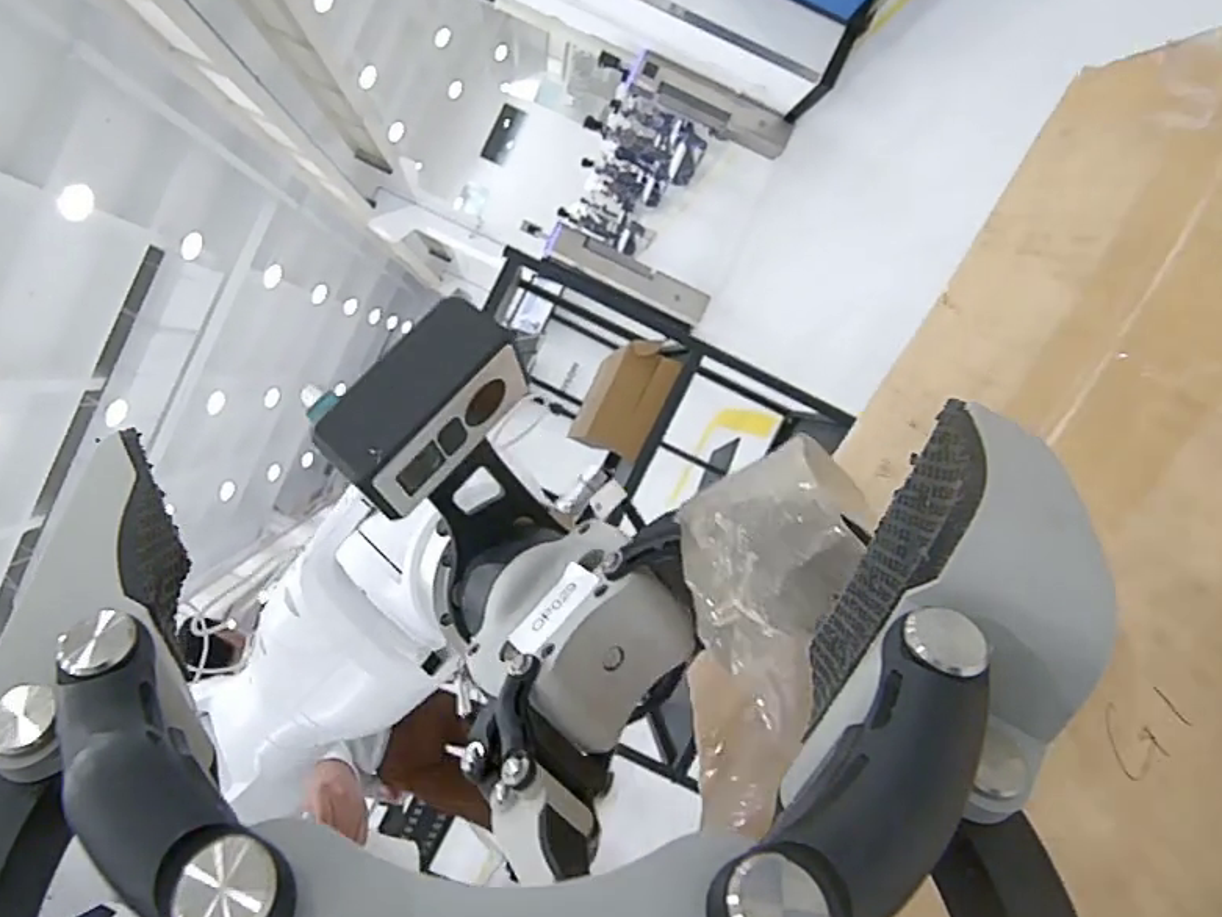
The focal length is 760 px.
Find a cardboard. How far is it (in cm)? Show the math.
Pixel: (631, 385)
Endpoints: (601, 448), (653, 343)
Size in the image = √((653 − 601)² + (448 − 343)²) = 117 px
True size ≈ 22.3 cm
Depth = focal length × true size / size in the image = 760 × 22.3 / 117 = 144.9 cm
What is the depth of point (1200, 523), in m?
0.14
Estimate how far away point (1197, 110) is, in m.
0.19
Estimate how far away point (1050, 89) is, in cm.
181.5
